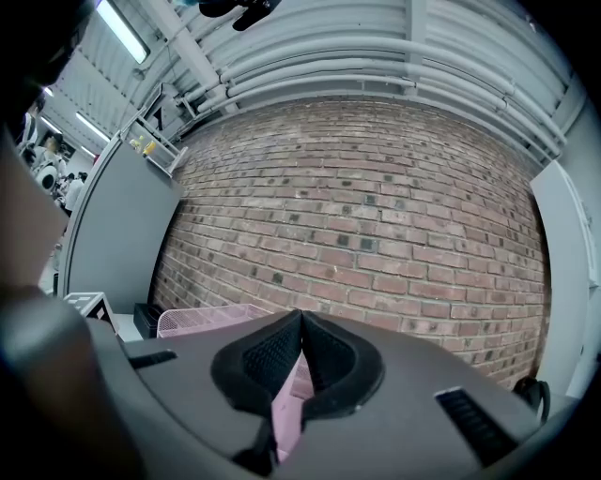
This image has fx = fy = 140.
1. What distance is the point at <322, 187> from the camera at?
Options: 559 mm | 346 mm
559 mm
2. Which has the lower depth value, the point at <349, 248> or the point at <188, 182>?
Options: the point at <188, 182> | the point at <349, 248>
the point at <349, 248>
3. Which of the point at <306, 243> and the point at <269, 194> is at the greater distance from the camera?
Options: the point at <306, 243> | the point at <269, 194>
the point at <269, 194>
